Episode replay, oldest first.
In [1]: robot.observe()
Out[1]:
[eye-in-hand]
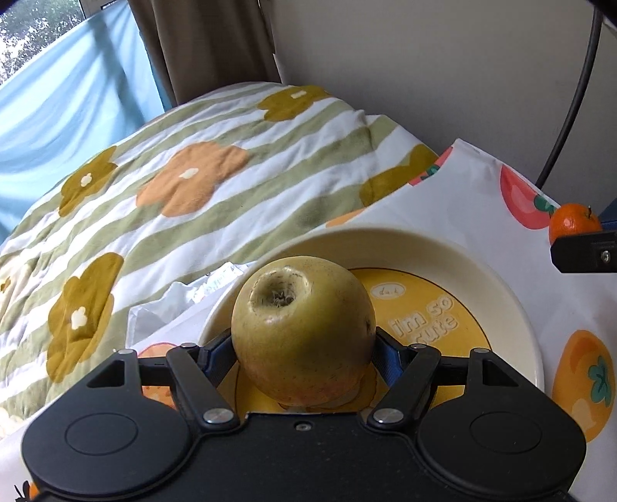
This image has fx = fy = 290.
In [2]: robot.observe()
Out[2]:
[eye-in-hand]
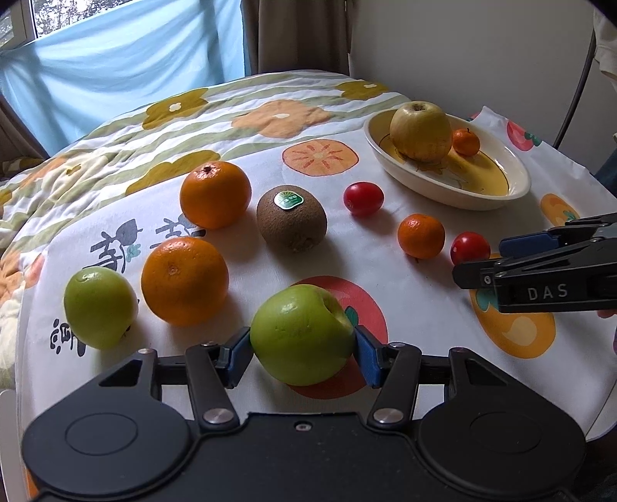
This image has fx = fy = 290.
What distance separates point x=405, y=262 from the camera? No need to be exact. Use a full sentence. From the look of it, point x=405, y=262 is 21 cm from the camera.
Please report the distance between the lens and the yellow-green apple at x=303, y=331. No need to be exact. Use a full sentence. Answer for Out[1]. The range from the camera to the yellow-green apple at x=303, y=331 is 10 cm.
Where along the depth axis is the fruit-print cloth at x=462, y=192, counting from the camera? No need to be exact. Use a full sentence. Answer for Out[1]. The estimated depth of the fruit-print cloth at x=462, y=192 from the camera is 24 cm.
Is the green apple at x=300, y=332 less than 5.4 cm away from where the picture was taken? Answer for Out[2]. no
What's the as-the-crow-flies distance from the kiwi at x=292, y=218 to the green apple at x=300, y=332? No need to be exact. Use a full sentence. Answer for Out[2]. In the real scene, the kiwi at x=292, y=218 and the green apple at x=300, y=332 are separated by 10 cm, point to point.
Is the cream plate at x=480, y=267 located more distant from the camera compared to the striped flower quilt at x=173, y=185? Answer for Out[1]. no
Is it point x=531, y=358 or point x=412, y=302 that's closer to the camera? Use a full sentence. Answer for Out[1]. Out of point x=531, y=358 and point x=412, y=302, closest to the camera is point x=531, y=358.
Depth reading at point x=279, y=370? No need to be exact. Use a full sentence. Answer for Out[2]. Point x=279, y=370 lies at roughly 13 cm from the camera.
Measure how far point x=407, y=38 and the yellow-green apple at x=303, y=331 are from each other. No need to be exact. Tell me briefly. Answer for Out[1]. Straight-line distance, point x=407, y=38 to the yellow-green apple at x=303, y=331: 83 cm.
